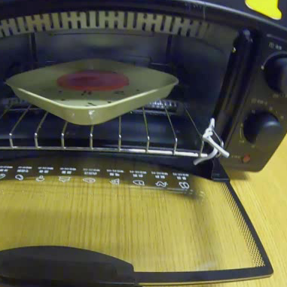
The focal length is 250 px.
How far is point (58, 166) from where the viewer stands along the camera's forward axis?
252mm

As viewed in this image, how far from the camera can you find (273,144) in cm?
21.2

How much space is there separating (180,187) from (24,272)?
17.1cm

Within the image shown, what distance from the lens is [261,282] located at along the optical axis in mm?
152

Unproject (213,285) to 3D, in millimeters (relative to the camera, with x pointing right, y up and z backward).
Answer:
(57, -115, -148)

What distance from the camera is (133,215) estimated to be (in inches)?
7.95

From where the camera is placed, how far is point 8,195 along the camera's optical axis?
0.21m

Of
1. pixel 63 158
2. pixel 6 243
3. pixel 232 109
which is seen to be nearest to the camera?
pixel 6 243

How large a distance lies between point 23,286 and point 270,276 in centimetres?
19.1

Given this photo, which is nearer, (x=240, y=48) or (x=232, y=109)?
(x=240, y=48)

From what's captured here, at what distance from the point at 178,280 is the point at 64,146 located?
16.9 cm

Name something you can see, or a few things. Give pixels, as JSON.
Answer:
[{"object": "wire rack", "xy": [84, 135]}]

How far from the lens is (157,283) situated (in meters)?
0.13

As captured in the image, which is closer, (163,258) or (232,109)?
(163,258)

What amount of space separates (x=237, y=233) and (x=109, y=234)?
0.12m

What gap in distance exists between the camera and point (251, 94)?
0.19 metres

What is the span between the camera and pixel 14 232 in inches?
6.65

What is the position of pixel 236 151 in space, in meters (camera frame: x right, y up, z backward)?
(0.089, -0.005, -0.228)
